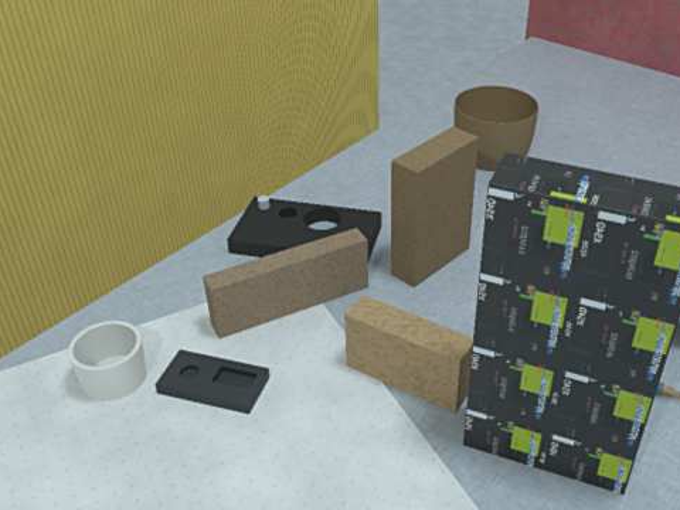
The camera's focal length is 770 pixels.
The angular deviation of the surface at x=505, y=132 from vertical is 1°.
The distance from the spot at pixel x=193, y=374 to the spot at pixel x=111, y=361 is 3.0 in.
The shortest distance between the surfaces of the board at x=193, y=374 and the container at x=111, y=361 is 0.6 in.
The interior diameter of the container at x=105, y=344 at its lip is 2.0 in.
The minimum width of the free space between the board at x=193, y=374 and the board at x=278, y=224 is 6.0 in.
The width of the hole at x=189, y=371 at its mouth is 0.6 in.
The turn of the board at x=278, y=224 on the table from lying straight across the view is 15°.
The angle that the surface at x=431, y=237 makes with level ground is 90°.
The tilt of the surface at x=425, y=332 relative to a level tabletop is 0°.
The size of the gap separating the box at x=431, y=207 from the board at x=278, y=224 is 1.0 in.
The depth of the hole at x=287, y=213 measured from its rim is 0.4 in.
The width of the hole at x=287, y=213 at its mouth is 0.8 in.
